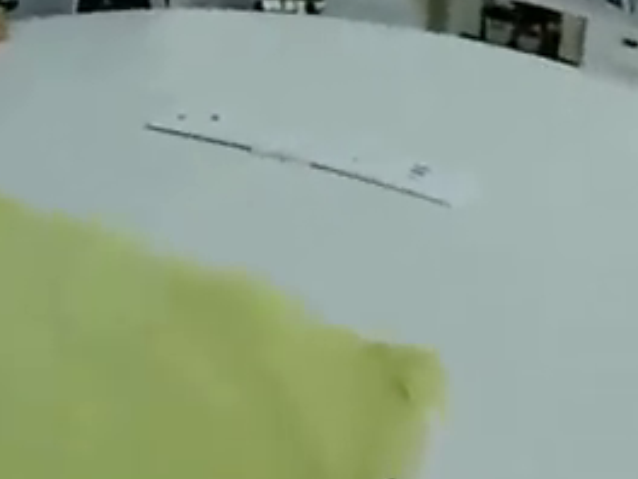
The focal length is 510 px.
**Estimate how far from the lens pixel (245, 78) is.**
Pixel (245, 78) has a depth from the camera of 59.2 cm.

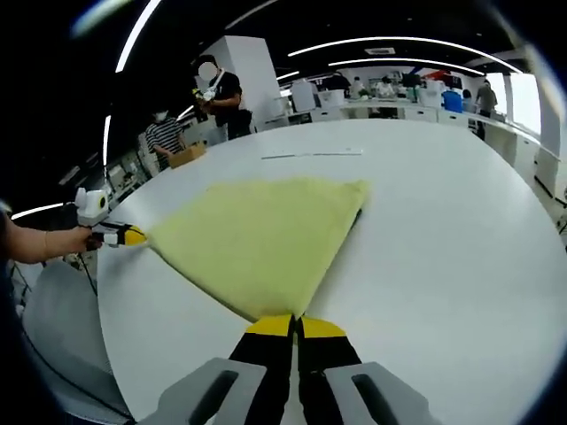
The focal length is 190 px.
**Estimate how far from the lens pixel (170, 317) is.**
Pixel (170, 317) has a depth from the camera of 15.2 cm.

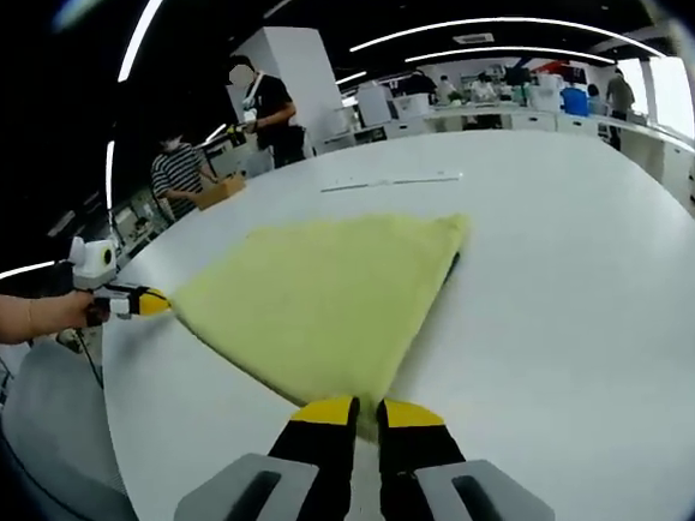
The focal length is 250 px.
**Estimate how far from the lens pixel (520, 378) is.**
Pixel (520, 378) has a depth from the camera of 10.2 cm.

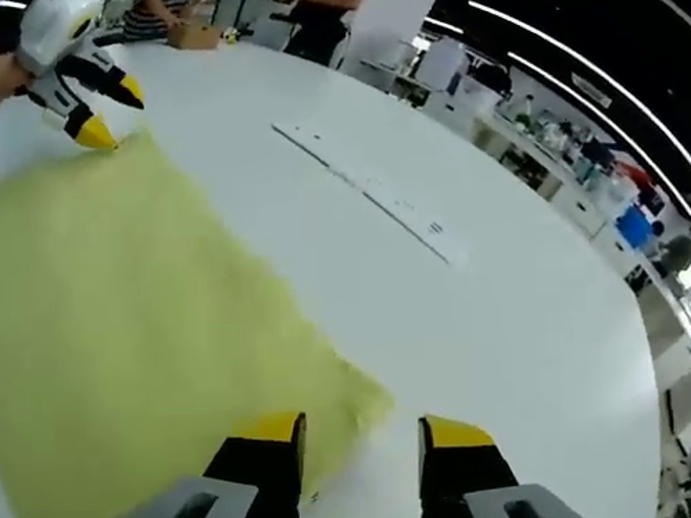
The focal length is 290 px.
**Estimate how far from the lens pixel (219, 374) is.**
Pixel (219, 374) has a depth from the camera of 12.3 cm.

